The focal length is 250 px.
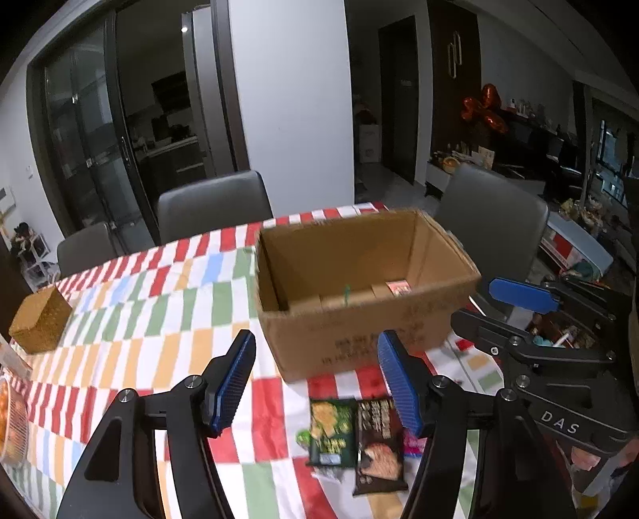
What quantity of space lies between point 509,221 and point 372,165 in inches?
121.78

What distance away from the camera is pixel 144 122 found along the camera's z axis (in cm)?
237.6

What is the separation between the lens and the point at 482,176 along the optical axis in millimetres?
589

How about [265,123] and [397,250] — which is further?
[265,123]

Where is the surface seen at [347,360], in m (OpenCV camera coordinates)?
(0.036, 0.105, 0.276)

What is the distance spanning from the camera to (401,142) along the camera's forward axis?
2.665 meters

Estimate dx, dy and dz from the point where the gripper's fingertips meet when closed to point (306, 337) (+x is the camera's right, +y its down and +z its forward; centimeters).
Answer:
(-0.9, 2.7, 9.5)

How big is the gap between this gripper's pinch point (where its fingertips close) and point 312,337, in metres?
0.101

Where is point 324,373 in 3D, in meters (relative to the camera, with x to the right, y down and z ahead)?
(0.009, 0.128, 0.291)

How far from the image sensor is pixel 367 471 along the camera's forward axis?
19.1cm

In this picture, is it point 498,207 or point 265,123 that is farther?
point 265,123

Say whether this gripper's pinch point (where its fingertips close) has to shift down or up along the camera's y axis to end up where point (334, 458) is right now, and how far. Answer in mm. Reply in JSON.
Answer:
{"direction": "down", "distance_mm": 156}

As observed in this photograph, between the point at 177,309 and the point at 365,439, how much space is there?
389 mm

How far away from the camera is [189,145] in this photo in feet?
8.425

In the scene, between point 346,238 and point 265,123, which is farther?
point 265,123

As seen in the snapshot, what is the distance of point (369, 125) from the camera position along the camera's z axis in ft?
9.574

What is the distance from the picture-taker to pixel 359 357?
0.903 ft

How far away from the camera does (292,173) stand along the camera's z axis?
130.4 centimetres

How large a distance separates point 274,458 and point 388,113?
3608 millimetres

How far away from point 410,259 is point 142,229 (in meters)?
1.772

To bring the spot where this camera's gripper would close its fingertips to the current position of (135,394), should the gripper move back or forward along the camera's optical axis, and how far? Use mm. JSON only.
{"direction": "back", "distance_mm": 70}

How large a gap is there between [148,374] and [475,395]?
0.425m

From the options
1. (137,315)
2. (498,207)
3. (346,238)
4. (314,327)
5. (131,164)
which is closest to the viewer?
(314,327)

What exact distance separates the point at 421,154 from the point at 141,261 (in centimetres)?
266.5

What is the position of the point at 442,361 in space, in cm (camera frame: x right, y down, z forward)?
(17.9, 12.7, 30.0)

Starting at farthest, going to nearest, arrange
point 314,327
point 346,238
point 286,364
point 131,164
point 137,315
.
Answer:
point 131,164 → point 137,315 → point 346,238 → point 286,364 → point 314,327

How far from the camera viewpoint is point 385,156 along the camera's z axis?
3.146 m
